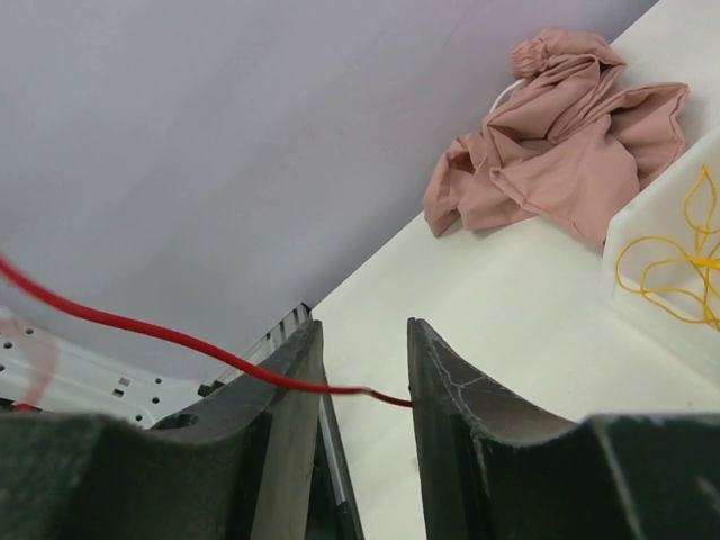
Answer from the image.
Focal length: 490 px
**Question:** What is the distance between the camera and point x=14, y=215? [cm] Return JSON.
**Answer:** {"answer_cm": 61.9}

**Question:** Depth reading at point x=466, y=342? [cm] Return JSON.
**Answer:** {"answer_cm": 47.7}

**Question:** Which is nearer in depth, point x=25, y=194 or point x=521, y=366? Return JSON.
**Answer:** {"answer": "point x=521, y=366"}

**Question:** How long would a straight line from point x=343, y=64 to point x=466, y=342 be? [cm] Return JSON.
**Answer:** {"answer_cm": 38.6}

